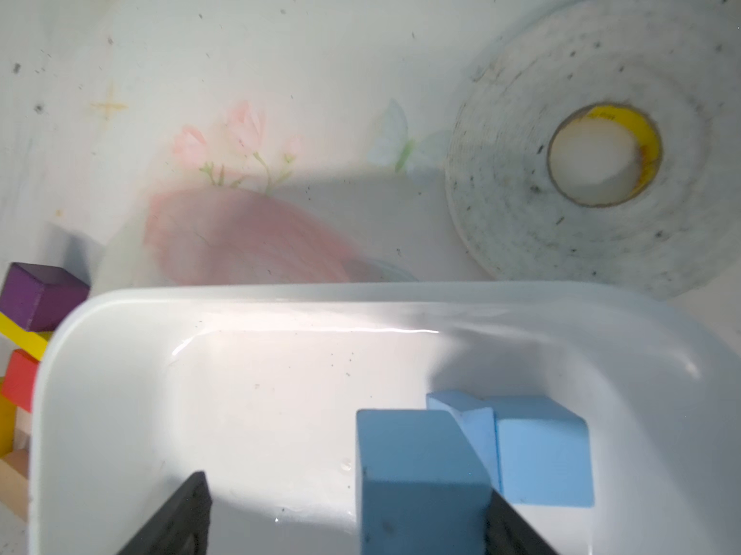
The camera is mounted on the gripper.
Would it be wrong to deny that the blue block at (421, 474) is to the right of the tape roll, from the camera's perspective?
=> No.
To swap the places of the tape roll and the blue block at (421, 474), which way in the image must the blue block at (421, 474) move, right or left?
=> Right.
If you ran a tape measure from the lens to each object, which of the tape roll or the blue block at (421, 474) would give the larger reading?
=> The tape roll.
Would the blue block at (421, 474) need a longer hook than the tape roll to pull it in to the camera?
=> No.
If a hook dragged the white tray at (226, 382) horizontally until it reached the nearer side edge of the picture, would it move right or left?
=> Left.
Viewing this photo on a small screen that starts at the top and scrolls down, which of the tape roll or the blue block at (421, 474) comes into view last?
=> The blue block.
